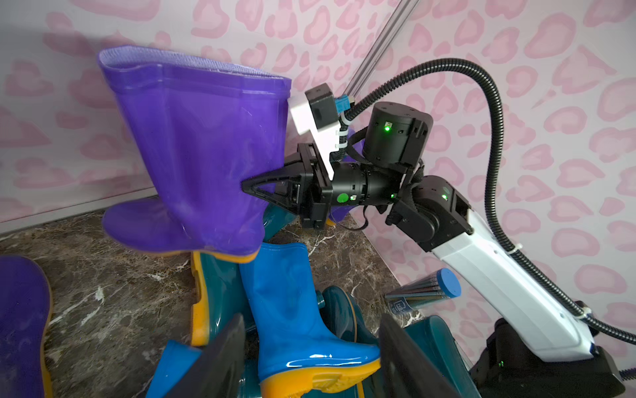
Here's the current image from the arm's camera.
The end effector reaches the purple rain boot at pixel (204, 111) with its fingertips after moving 4 in left, 2 in up and 7 in forward.
Your fingertips get to the bright blue rain boot at pixel (305, 360) if you move the hand 0 in left, 11 in down and 6 in forward.
